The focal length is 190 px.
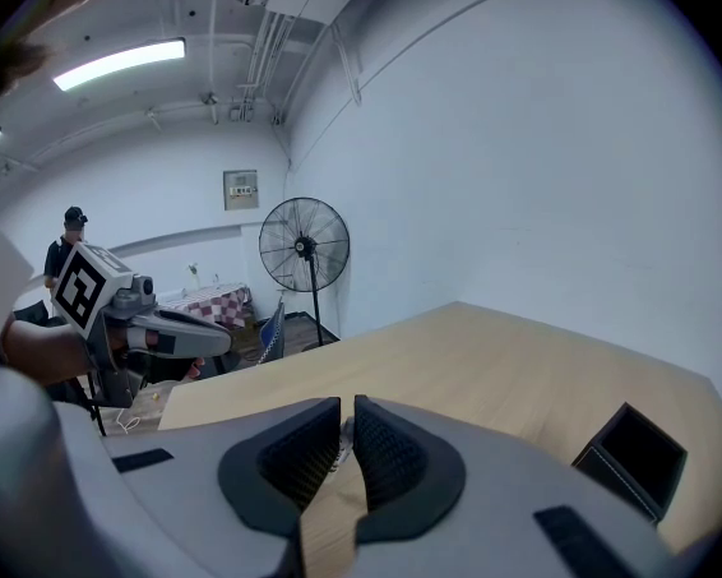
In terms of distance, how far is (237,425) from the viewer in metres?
0.057

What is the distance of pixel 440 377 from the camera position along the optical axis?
337 mm

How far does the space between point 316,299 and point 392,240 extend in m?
0.875

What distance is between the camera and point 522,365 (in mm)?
330

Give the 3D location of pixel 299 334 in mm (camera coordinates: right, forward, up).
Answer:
(-739, 2189, -549)

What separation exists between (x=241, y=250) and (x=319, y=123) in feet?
5.831

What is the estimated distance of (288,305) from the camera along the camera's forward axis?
8.718 ft

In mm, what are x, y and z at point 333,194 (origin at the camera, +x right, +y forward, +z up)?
(-221, 1523, 792)

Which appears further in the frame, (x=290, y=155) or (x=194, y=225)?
(x=290, y=155)

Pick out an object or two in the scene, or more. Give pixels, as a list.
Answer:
- pen (343, 451)

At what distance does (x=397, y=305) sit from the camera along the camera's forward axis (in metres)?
1.126

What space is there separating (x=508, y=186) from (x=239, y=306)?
1.737 metres

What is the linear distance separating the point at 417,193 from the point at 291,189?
2.141 meters

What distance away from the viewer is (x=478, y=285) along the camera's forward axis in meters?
0.708

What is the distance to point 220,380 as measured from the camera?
331 mm

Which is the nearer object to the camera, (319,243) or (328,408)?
(328,408)

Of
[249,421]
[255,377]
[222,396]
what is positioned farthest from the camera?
[255,377]

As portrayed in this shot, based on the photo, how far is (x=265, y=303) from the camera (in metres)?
2.495
